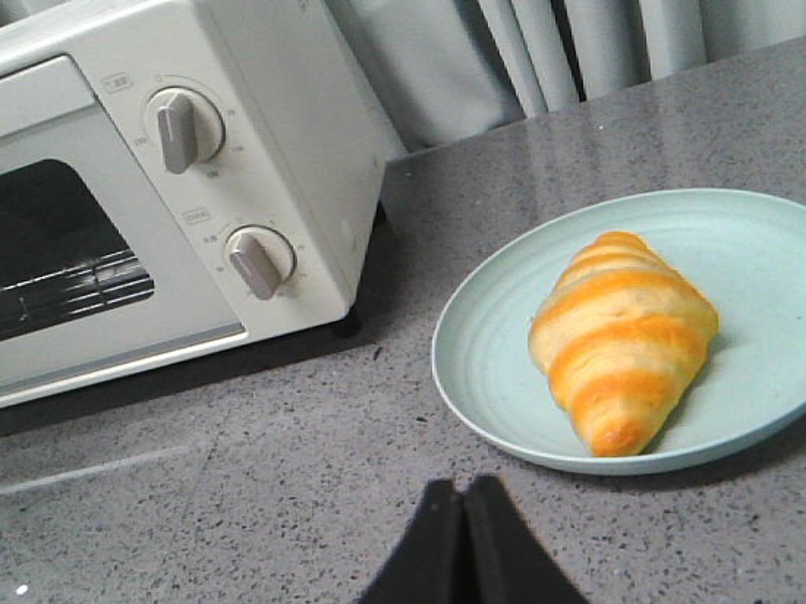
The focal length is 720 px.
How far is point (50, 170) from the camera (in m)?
0.37
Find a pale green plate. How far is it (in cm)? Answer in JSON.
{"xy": [784, 274], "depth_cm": 35.2}
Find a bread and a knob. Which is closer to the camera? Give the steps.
Bread: pixel (622, 330), depth ≈ 29.9 cm
Knob: pixel (261, 255), depth ≈ 38.3 cm
Compare the depths: 29.9 < 38.3
Closer: bread
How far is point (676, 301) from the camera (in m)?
0.30
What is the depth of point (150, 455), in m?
0.41
